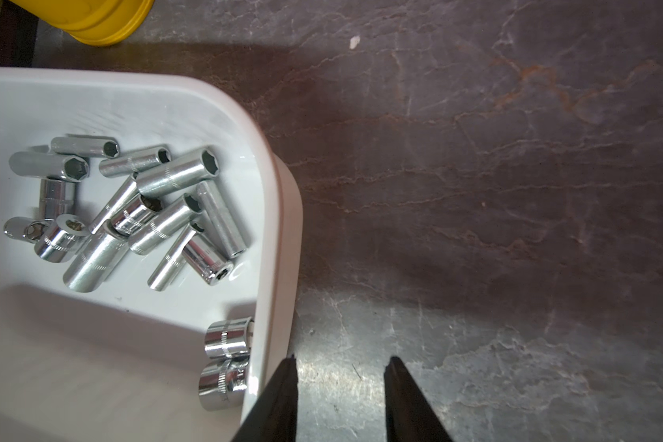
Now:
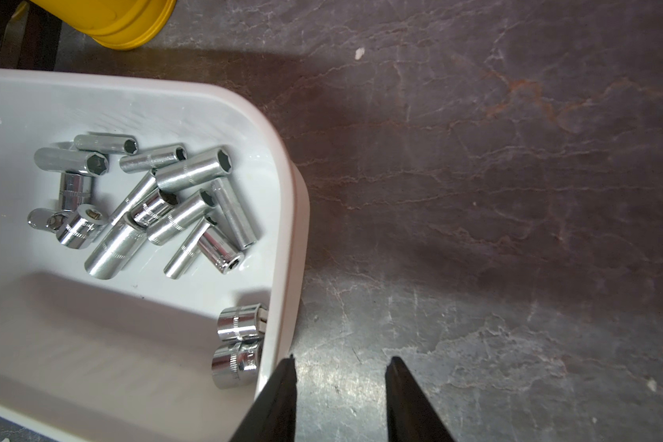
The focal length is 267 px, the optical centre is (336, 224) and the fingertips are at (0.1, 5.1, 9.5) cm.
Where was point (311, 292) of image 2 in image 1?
[306, 303]
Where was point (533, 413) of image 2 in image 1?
[553, 434]
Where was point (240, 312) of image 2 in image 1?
[229, 327]
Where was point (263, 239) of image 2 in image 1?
[253, 246]
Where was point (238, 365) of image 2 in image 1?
[226, 385]
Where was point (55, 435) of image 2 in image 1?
out of view
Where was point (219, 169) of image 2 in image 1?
[204, 171]
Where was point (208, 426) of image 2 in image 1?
out of view
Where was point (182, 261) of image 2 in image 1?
[167, 272]
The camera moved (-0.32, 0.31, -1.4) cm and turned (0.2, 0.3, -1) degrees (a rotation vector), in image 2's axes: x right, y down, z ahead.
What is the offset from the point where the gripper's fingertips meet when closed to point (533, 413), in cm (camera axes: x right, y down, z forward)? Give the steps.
Match in image 1: (553, 434)
Lens distortion: small
With the camera's turn undone = (553, 434) rotated by (-0.2, -0.3, 1) degrees = (548, 438)
Disparity in y = 438 - 413 = 25 px
Pixels from centre = 438 - 224 = 214 px
Depth = (focal length * move down - pixels from centre * move ahead) / disparity = (267 * 0.31 - 214 * (-1.4)) / 25 = (82.77 - (-299.6)) / 25 = 382.37 / 25 = 15.3 cm
Right of the camera ≈ 11.3 cm
Down from the camera ≈ 10.1 cm
Offset = (right, down, depth) - fingertips = (11.3, 10.1, 15.3) - (0.1, 5.1, 9.5) = (11.2, 5.0, 5.8) cm
Would the fingertips close on that exact spot? no
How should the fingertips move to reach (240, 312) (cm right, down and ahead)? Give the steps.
Match in image 1: (229, 327)
Lens distortion: small
With the camera's turn undone = (229, 327) rotated by (-0.2, -0.3, 1) degrees = (225, 326)
Disparity in x = 225 - 240 = -15 px
Pixels from centre = 225 - 336 = -111 px
Depth = (focal length * move right - pixels from centre * move ahead) / disparity = (267 * (-0.32) - (-111) * (-1.4)) / (-15) = (-85.44 - 155.4) / (-15) = -240.84 / (-15) = 16.1 cm
Right of the camera ≈ -5.8 cm
Down from the camera ≈ 4.9 cm
Offset = (right, down, depth) - fingertips = (-5.8, 4.9, 16.1) - (0.1, 5.1, 9.5) = (-5.9, -0.2, 6.6) cm
Would the fingertips close on that exact spot? no
